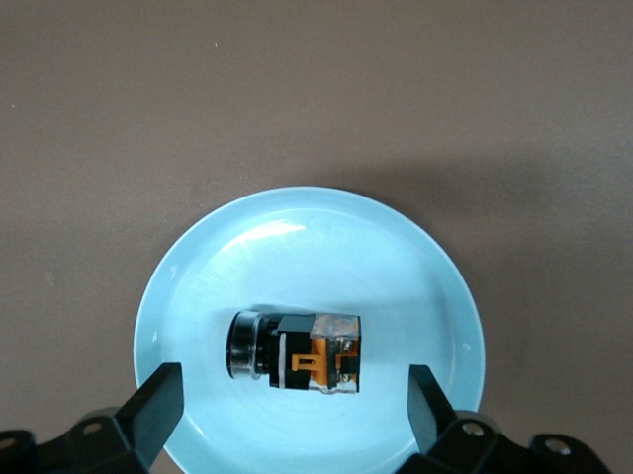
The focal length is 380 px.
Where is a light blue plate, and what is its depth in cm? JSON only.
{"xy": [317, 249], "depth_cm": 20.4}
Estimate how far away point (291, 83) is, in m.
0.206
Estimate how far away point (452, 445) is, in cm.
9.8
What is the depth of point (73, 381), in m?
0.229
